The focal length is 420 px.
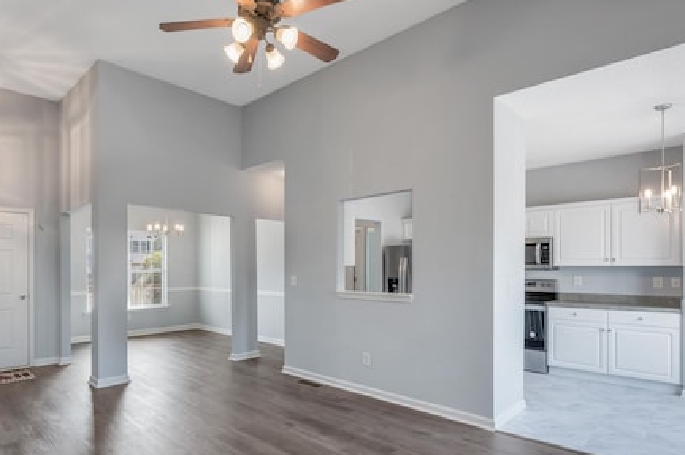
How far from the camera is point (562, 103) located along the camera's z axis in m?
3.98

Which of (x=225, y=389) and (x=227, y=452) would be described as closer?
(x=227, y=452)

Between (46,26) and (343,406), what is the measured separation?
4616 millimetres

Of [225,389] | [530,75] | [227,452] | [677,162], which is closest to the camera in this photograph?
[227,452]

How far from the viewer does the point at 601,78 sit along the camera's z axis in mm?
3491

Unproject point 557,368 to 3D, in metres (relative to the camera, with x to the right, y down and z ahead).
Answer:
(2.66, 1.81, 5.56)

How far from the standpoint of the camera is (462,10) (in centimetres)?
399

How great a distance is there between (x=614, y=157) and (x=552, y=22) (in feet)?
10.7

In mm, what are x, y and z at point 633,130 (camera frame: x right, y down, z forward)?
(2976, -966, 4984)

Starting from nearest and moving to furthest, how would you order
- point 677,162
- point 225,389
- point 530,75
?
point 530,75
point 225,389
point 677,162

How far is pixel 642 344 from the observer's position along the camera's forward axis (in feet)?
16.5

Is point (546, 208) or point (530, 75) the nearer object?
point (530, 75)

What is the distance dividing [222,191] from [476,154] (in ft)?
11.1

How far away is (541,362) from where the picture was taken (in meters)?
5.54

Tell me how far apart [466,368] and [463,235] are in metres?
1.15

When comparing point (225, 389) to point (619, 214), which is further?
point (619, 214)

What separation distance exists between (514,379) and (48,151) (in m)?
6.27

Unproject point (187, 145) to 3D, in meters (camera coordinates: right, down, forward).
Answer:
(-2.04, -1.06, 5.36)

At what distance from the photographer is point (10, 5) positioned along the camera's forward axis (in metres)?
3.48

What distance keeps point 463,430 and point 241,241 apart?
3790mm

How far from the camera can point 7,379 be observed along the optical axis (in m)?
4.33

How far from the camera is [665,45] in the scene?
3093 millimetres

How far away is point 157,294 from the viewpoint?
8265mm
